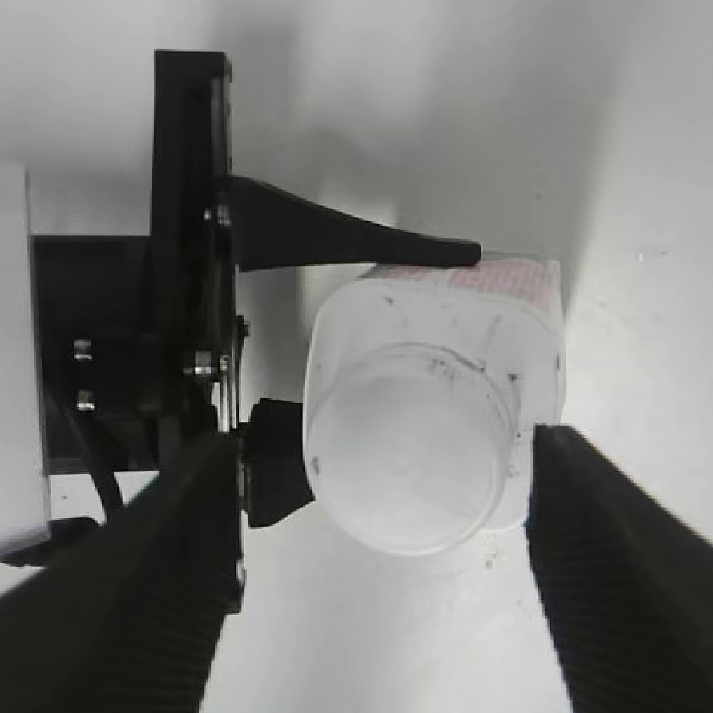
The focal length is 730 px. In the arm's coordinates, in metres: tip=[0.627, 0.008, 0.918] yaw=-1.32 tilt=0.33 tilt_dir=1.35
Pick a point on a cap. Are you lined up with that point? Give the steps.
Cap: at (407, 450)
Where the gripper would land: (414, 434)
Error right in the picture: about -0.002 m
Error up in the picture: about -0.004 m
Picture right, in the arm's axes = (cos(yaw), sin(yaw)) = (cos(-1.32), sin(-1.32)) = (0.248, -0.969)
Picture up, in the arm's axes = (-sin(yaw), cos(yaw)) = (0.969, 0.248)
Move = error right * picture right + error up * picture up = -0.002 * (0.248, -0.969) + (-0.004) * (0.969, 0.248) = (-0.004, 0.001) m
New position = tip + move = (0.627, 0.008) + (-0.004, 0.001) = (0.623, 0.009) m
Distance to move = sqrt((-0.004)^2 + 0.001^2) = 0.004 m
Lined up (within 0.02 m)? 0.004 < 0.02, so yes
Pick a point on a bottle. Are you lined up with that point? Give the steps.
Bottle: at (487, 303)
Where the gripper would land: (414, 434)
Error right in the picture: about 0.008 m
Error up in the picture: about 0.018 m
Picture right, in the arm's axes = (cos(yaw), sin(yaw)) = (cos(-1.32), sin(-1.32)) = (0.248, -0.969)
Picture up, in the arm's axes = (-sin(yaw), cos(yaw)) = (0.969, 0.248)
Move = error right * picture right + error up * picture up = 0.008 * (0.248, -0.969) + 0.018 * (0.969, 0.248) = (0.019, -0.003) m
New position = tip + move = (0.627, 0.008) + (0.019, -0.003) = (0.646, 0.005) m
Distance to move = sqrt(0.019^2 + (-0.003)^2) = 0.019 m
Lined up (within 0.02 m)? 0.019 < 0.02, so yes
